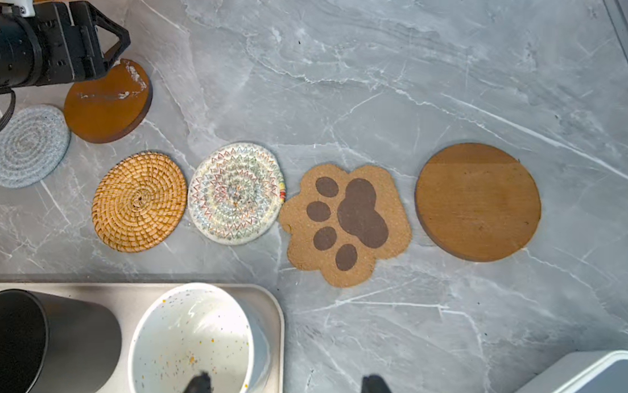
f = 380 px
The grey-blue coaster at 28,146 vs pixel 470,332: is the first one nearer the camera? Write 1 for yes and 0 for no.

0

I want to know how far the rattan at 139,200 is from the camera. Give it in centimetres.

roughly 40.6 centimetres

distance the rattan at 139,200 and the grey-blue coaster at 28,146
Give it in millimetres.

roughly 170 millimetres

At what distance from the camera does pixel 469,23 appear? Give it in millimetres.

roughly 451 millimetres

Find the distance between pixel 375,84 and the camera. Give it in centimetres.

roughly 43.5 centimetres

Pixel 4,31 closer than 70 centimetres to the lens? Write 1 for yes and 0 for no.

1

